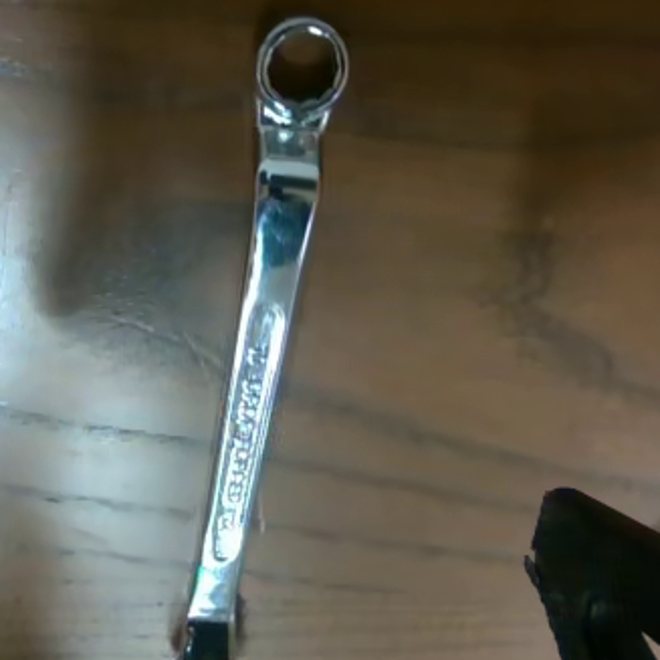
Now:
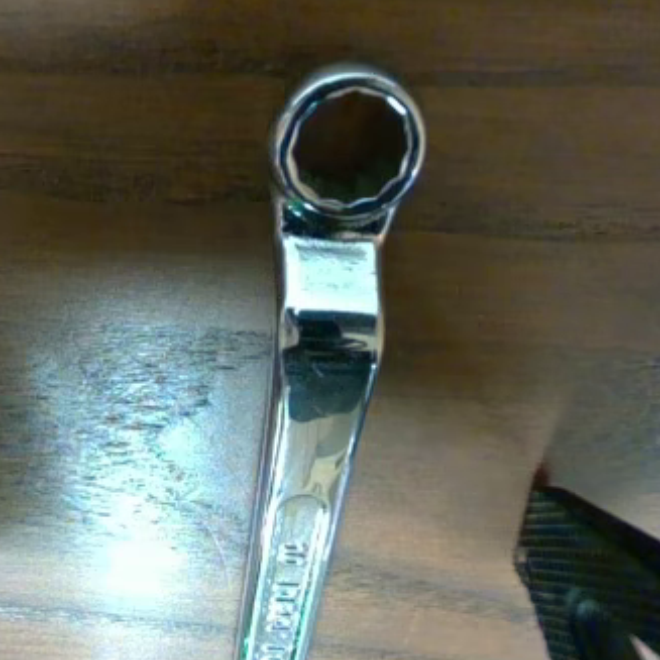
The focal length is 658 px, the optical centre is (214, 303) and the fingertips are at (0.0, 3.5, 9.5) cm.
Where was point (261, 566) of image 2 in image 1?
[236, 368]
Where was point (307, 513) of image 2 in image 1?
[269, 320]
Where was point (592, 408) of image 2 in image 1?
[464, 271]
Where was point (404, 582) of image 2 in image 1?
[336, 408]
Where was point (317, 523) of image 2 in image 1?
[276, 329]
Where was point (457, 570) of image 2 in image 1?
[373, 401]
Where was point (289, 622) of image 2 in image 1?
[254, 417]
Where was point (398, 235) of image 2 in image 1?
[332, 135]
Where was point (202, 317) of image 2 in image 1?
[203, 193]
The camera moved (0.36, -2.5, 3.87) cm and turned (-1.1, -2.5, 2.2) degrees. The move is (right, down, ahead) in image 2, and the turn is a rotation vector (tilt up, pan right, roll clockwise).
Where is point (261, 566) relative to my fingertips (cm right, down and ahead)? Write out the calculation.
Match in image 1: (236, 368)
Lens distortion: small
With the camera's turn undone = (236, 368) rotated by (1.1, 2.5, -2.2) degrees = (267, 354)
Parallax in y = 354 − 566 = -212 px
Pixels from centre = 354 − 303 = 51 px
Depth = (focal length × move down − pixels from centre × move ahead) / parallax = (658 × (-2.5) − 51 × 3.87) / (-212) = (-1645 − 197.37) / (-212) = -1842.37 / (-212) = 8.7 cm
Right of the camera = (x − centre x) × depth / focal length = (261 − 214) × 8.7 / 658 = 0.6 cm
Down from the camera = (y − centre y) × depth / focal length = (566 − 303) × 8.7 / 658 = 3.5 cm
From the fingertips = (right, down, depth) − fingertips = (0.6, 3.5, 8.7) − (0.0, 3.5, 9.5) = (0.6, 0.0, -0.8) cm
Between the fingers? yes
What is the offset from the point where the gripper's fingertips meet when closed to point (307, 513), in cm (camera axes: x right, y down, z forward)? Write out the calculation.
Match in image 1: (269, 320)
Lens distortion: small
With the camera's turn undone = (269, 320) rotated by (1.1, 2.5, -2.2) degrees = (298, 305)
Parallax in y = 305 − 513 = -208 px
Pixels from centre = 305 − 303 = 2 px
Depth = (focal length × move down − pixels from centre × move ahead) / parallax = (658 × (-2.5) − 2 × 3.87) / (-208) = (-1645 − 7.74) / (-208) = -1652.74 / (-208) = 7.9 cm
Right of the camera = (x − centre x) × depth / focal length = (307 − 214) × 7.9 / 658 = 1.1 cm
Down from the camera = (y − centre y) × depth / focal length = (513 − 303) × 7.9 / 658 = 2.5 cm
From the fingertips = (right, down, depth) − fingertips = (1.1, 2.5, 7.9) − (0.0, 3.5, 9.5) = (1.1, -1.0, -1.6) cm
Between the fingers? maybe
